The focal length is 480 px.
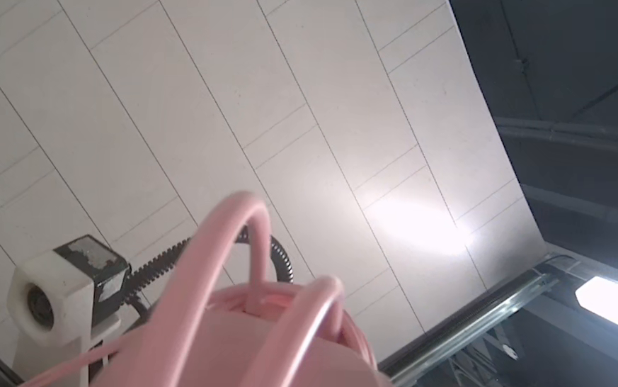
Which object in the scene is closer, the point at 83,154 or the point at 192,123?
the point at 83,154

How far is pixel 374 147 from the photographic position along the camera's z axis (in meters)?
0.83

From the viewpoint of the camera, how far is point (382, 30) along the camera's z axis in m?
0.79

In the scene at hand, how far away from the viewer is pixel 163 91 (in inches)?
26.42

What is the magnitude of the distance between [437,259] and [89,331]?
799 mm

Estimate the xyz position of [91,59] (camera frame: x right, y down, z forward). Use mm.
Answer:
(-306, -177, 620)

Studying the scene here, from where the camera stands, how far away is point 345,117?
0.80 m

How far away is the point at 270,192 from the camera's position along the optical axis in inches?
30.41

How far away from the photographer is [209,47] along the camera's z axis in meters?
0.69

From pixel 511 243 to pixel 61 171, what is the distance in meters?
0.80

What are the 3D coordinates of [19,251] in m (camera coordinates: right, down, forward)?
(-0.432, 0.081, 0.627)

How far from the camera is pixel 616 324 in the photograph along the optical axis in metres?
0.82

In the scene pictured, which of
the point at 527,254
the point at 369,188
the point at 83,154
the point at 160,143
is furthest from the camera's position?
the point at 527,254

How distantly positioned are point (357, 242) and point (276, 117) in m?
0.25

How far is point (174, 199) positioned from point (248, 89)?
7.61 inches

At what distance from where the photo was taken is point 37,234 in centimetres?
63.3

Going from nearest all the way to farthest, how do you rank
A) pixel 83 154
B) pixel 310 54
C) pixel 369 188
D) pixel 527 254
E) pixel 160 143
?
pixel 83 154
pixel 160 143
pixel 310 54
pixel 369 188
pixel 527 254

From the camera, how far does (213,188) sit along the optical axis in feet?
2.40

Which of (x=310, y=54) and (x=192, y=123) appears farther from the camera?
(x=310, y=54)

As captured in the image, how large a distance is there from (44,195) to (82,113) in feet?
0.41

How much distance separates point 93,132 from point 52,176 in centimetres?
8.5

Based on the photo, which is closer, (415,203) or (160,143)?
(160,143)

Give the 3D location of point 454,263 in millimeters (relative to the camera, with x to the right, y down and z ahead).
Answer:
(243, 120, 944)
